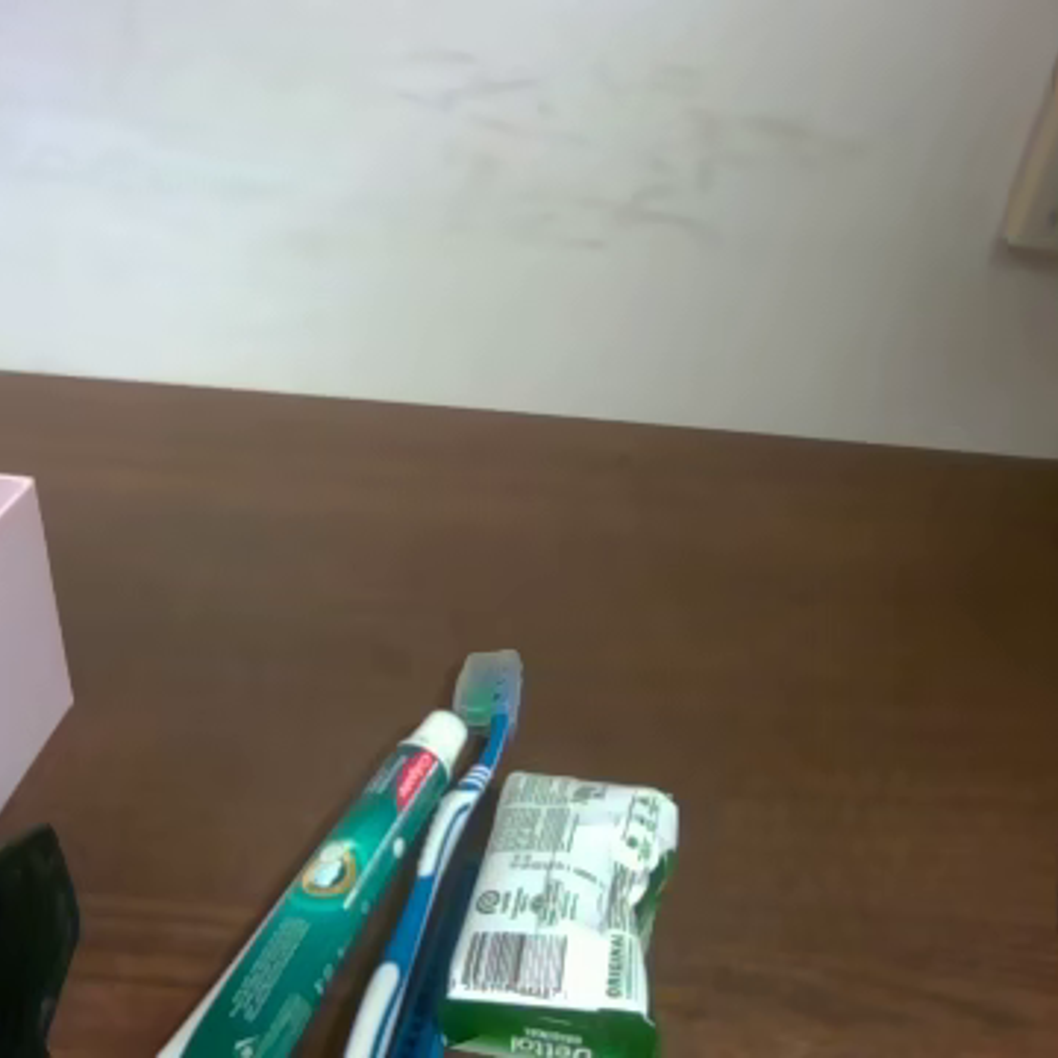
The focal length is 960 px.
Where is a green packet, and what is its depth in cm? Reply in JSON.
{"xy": [548, 980], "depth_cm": 23.5}
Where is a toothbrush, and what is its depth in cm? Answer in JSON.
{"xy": [489, 689], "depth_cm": 36.0}
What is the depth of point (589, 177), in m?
0.558
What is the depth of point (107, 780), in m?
0.318
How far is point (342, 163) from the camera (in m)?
0.549
